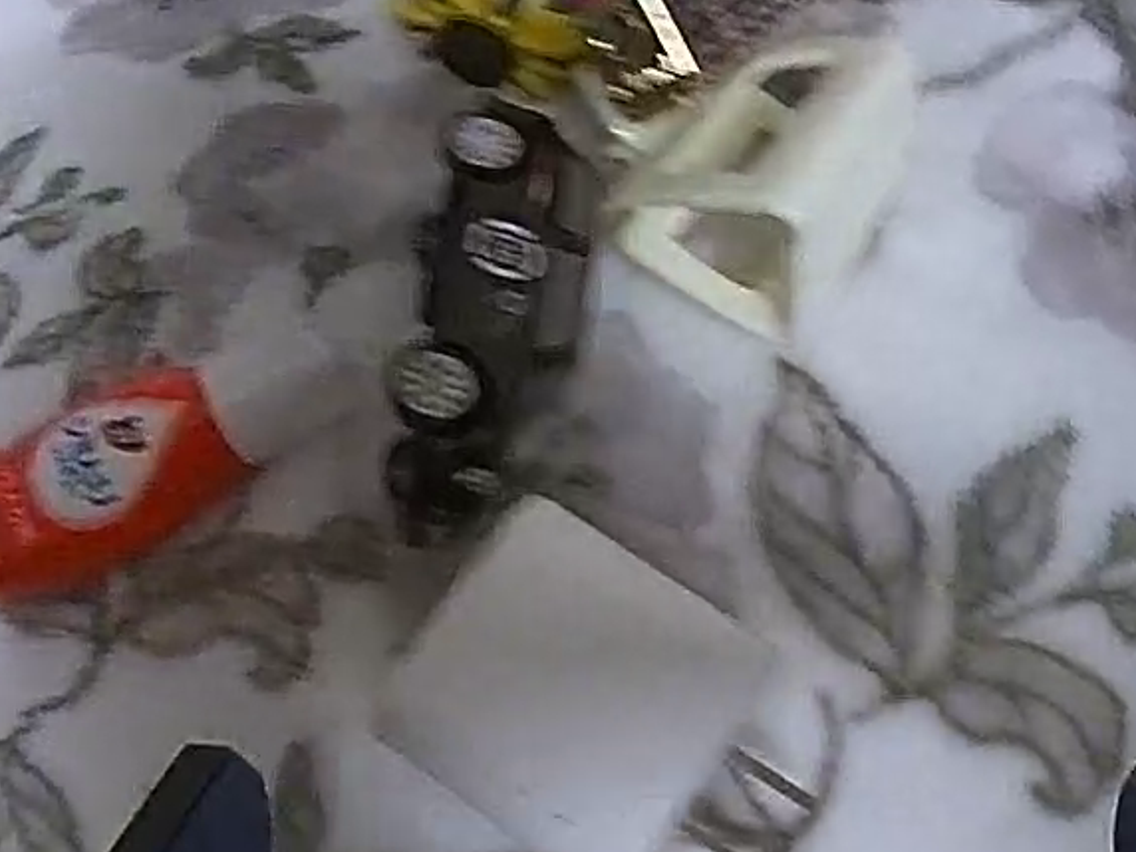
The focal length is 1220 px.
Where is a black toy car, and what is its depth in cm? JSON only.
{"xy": [507, 249], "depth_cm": 18.1}
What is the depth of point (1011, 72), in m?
0.226
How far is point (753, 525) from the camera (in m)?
0.191
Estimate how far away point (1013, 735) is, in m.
0.176
